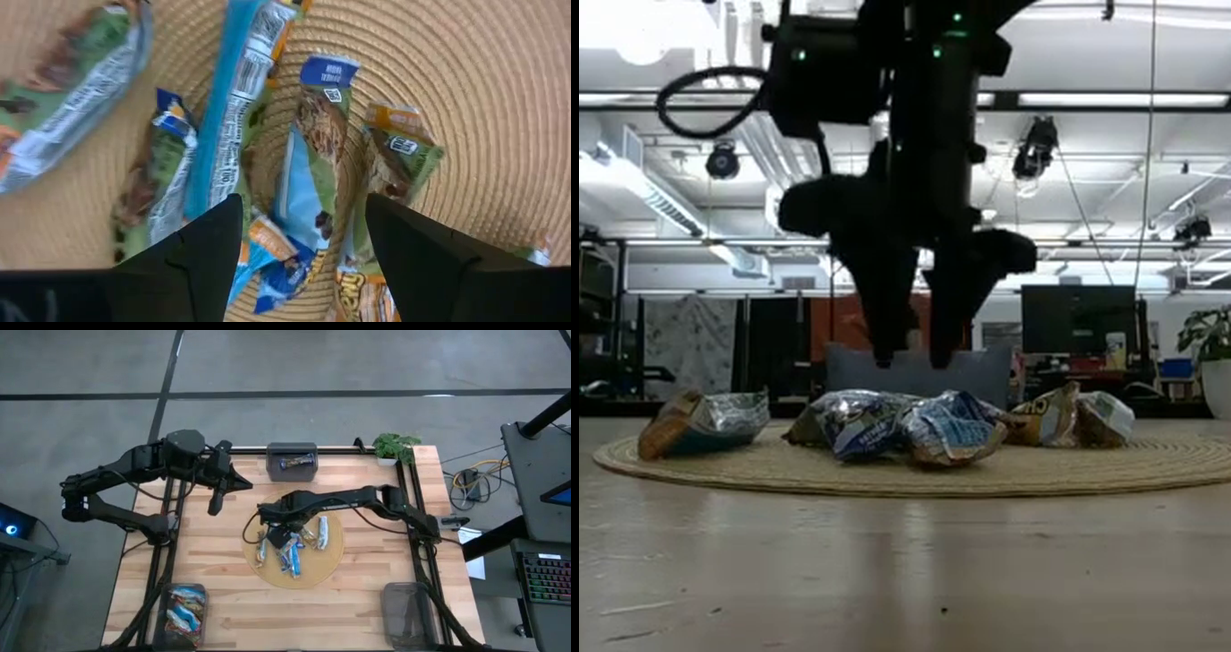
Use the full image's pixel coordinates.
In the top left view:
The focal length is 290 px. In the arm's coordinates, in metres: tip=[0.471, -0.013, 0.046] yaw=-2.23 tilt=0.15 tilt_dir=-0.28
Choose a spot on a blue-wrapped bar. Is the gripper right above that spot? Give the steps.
Blue-wrapped bar: at (303, 170)
Where the gripper would land: (310, 186)
Offset right in the image ≈ -0.003 m
Offset up in the image ≈ 0.007 m
Image right, in the arm's axes = (cos(yaw), sin(yaw)) = (cos(-2.23), sin(-2.23)) = (-0.612, -0.790)
Image up, in the arm's axes = (-sin(yaw), cos(yaw)) = (0.790, -0.612)
Move = offset right × image right + offset up × image up = -0.003 × (-0.612, -0.790) + 0.007 × (0.790, -0.612) = (0.007, -0.002) m
Target = tip + move = (0.471, -0.013) + (0.007, -0.002) = (0.478, -0.015) m
Length of the move = √(0.007² + (-0.002)²) = 0.007 m
Lined up (within 0.02 m)? 0.007 < 0.02, so yes
